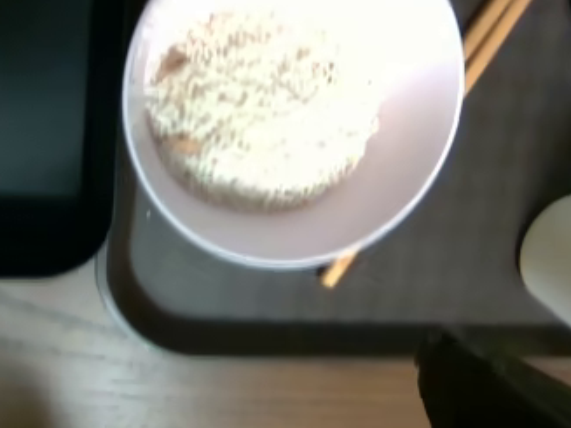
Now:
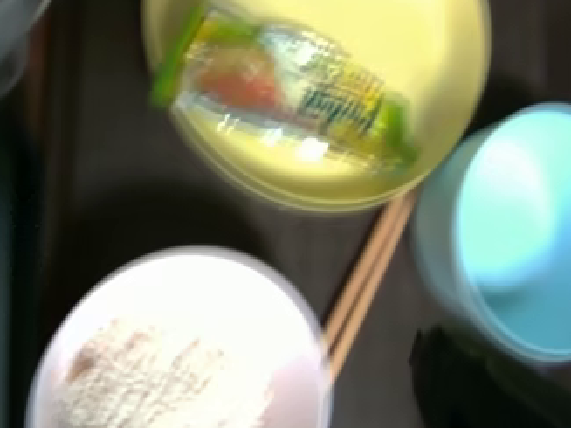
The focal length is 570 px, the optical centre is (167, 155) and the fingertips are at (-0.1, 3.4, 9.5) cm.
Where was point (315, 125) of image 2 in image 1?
out of view
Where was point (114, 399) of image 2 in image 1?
[208, 99]
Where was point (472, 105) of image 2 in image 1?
out of view
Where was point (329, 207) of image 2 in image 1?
out of view
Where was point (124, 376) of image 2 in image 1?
[221, 77]
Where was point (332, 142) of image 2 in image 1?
out of view
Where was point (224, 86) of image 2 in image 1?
out of view
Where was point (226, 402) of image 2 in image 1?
[330, 120]
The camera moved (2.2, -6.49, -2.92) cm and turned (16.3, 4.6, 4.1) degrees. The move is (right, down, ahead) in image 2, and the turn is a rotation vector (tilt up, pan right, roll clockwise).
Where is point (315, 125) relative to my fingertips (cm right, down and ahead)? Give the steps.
Same point in image 1: out of view, so can't triangulate
Depth ≈ 27.8 cm
Right of the camera = (x - centre x) * depth / focal length = (315 - 167) * 27.8 / 570 = 7.2 cm
Down from the camera = (y - centre y) * depth / focal length = (125 - 155) * 27.8 / 570 = -1.5 cm
From the fingertips = (right, down, depth) - fingertips = (7.2, -1.5, 27.8) - (-0.1, 3.4, 9.5) = (7.3, -4.9, 18.3) cm
Between the fingers? no
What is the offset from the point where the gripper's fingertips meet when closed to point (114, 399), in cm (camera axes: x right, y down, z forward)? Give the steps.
Same point in image 1: (208, 99)
Lens distortion: small
With the camera's turn undone = (208, 99) rotated by (-16.3, -4.6, -4.1) degrees = (164, 261)
Parallax in y = 261 - 399 = -138 px
Pixels from centre = 261 - 155 = 106 px
Depth = (focal length * move down - pixels from centre * move ahead) / parallax = (570 * (-6.49) - 106 * (-2.92)) / (-138) = (-3699.3 - (-309.52)) / (-138) = -3389.78 / (-138) = 24.6 cm
Right of the camera = (x - centre x) * depth / focal length = (114 - 167) * 24.6 / 570 = -2.3 cm
Down from the camera = (y - centre y) * depth / focal length = (399 - 155) * 24.6 / 570 = 10.5 cm
From the fingertips = (right, down, depth) - fingertips = (-2.3, 10.5, 24.6) - (-0.1, 3.4, 9.5) = (-2.2, 7.1, 15.1) cm
Between the fingers? no
